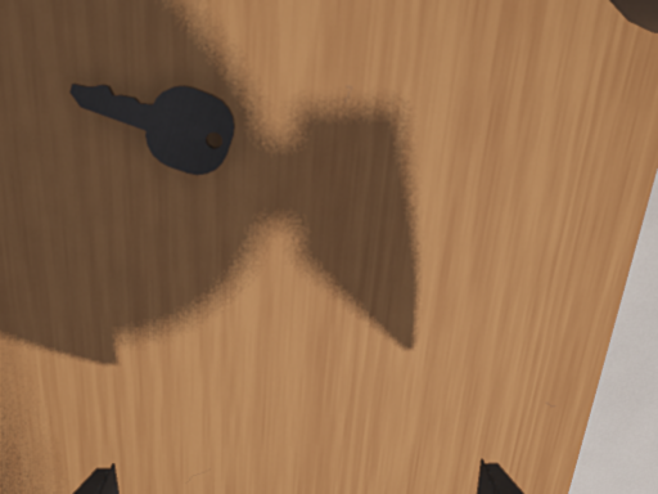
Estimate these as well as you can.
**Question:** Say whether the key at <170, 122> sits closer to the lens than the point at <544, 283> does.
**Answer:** Yep

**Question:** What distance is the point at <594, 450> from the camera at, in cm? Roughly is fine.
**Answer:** 18 cm

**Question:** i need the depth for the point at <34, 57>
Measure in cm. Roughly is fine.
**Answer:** 13 cm

